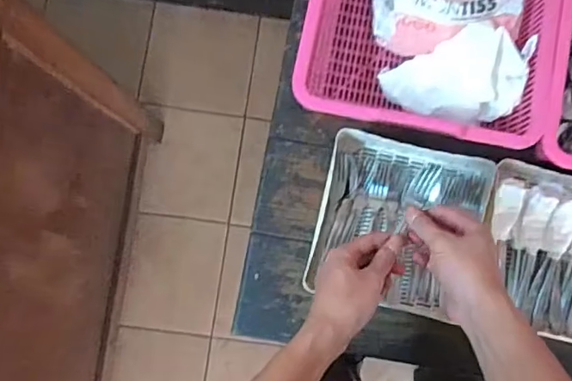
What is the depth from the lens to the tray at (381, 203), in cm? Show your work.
Edges: (422, 147), (385, 307)
True span across the line of sight: about 21.8 cm
Apparent span = sqrt((422 - 385)^2 + (307 - 147)^2) = 164 px
Focal length: about 520 px
Distance from the camera = focal length * true span / apparent span = 520 * 21.8 / 164 = 69.1 cm
